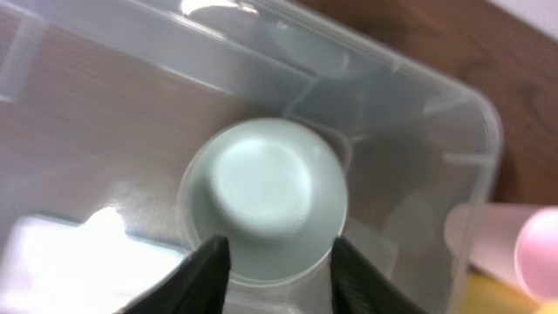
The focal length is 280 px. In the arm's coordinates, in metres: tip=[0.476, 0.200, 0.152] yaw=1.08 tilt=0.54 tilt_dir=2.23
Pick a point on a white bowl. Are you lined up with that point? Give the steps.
White bowl: at (262, 193)
Going straight down, the gripper lands at: (235, 208)
Offset right in the picture ≈ 0.023 m
Offset up in the picture ≈ 0.012 m
Picture right, in the arm's axes = (cos(yaw), sin(yaw)) = (cos(1.08), sin(1.08)) = (0.471, 0.882)
Picture up, in the arm's axes = (-sin(yaw), cos(yaw)) = (-0.882, 0.471)
Move = offset right · picture right + offset up · picture up = 0.023 · (0.471, 0.882) + 0.012 · (-0.882, 0.471) = (0.000, 0.026) m
Goal = tip + move = (0.476, 0.200) + (0.000, 0.026) = (0.476, 0.226) m
Distance to move = √(0.000² + 0.026²) = 0.026 m
Lined up (within 0.02 m)? 0.026 ≥ 0.02, so no
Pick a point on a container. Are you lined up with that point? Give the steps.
Container: at (132, 74)
Going straight down, the gripper lands at: (235, 208)
Offset right in the picture ≈ -0.082 m
Offset up in the picture ≈ 0.107 m
Picture right, in the arm's axes = (cos(yaw), sin(yaw)) = (cos(1.08), sin(1.08)) = (0.471, 0.882)
Picture up, in the arm's axes = (-sin(yaw), cos(yaw)) = (-0.882, 0.471)
Move = offset right · picture right + offset up · picture up = -0.082 · (0.471, 0.882) + 0.107 · (-0.882, 0.471) = (-0.133, -0.022) m
Goal = tip + move = (0.476, 0.200) + (-0.133, -0.022) = (0.343, 0.178) m
Distance to move = √((-0.133)² + (-0.022)²) = 0.135 m
Lined up (within 0.02 m)? 0.135 ≥ 0.02, so no
